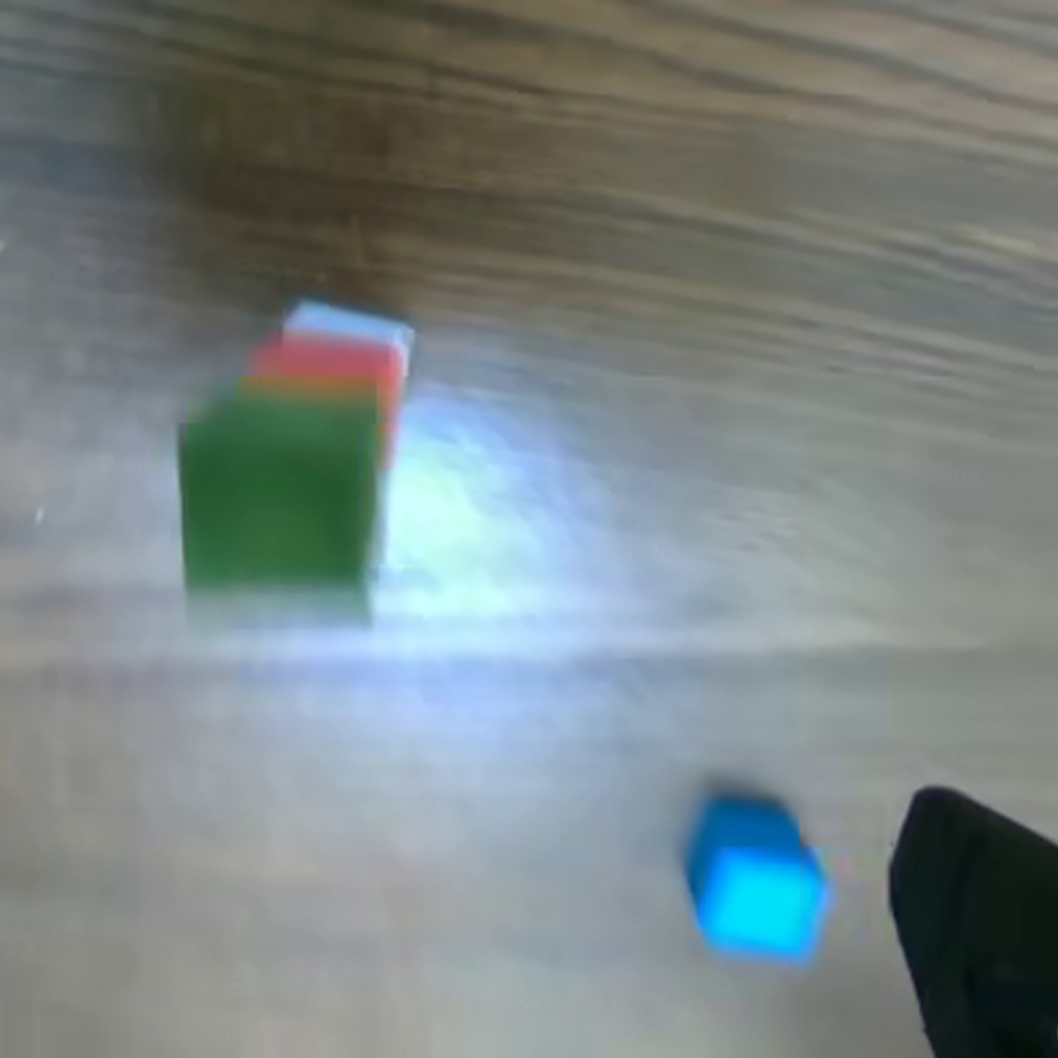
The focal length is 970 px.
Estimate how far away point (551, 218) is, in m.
0.213
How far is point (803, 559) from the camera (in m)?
0.239
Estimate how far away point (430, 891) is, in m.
0.278
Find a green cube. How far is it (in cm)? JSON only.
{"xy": [277, 495], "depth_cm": 13.0}
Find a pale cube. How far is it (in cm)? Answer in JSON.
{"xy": [354, 318], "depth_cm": 21.9}
